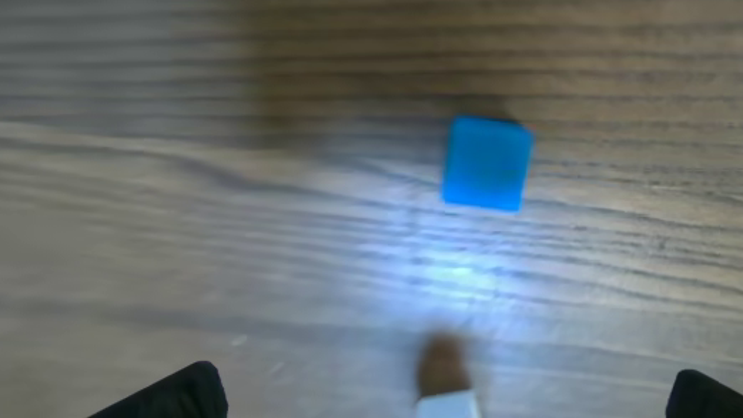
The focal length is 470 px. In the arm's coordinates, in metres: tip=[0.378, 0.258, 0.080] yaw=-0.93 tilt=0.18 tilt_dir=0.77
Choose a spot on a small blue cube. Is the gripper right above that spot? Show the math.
Small blue cube: pixel (487, 161)
Going straight down, the gripper lands at: (452, 253)
Offset right in the image ≈ 0.010 m
Offset up in the image ≈ 0.041 m
Image right, in the arm's axes = (cos(yaw), sin(yaw)) = (cos(-0.93), sin(-0.93)) = (0.598, -0.802)
Image up, in the arm's axes = (-sin(yaw), cos(yaw)) = (0.802, 0.598)
Move = offset right × image right + offset up × image up = 0.010 × (0.598, -0.802) + 0.041 × (0.802, 0.598) = (0.039, 0.016) m
Goal = tip + move = (0.378, 0.258) + (0.039, 0.016) = (0.417, 0.274) m
Length of the move = √(0.039² + 0.016²) = 0.042 m
Lined up (within 0.02 m)? 0.042 ≥ 0.02, so no
